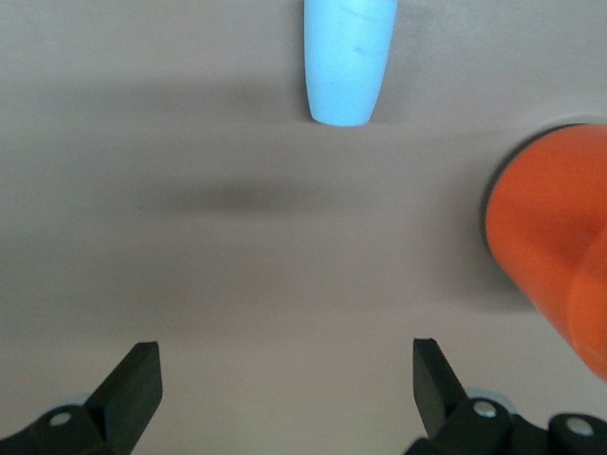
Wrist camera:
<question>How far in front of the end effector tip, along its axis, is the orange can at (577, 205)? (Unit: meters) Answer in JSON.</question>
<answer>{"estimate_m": 0.151}</answer>
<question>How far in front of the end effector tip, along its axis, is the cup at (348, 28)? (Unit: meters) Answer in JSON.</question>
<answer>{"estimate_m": 0.183}</answer>
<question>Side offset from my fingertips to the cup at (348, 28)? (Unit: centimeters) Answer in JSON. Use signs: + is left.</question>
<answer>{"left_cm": -3.8}</answer>
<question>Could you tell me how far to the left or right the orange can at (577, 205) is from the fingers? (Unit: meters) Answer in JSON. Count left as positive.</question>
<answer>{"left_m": -0.204}</answer>
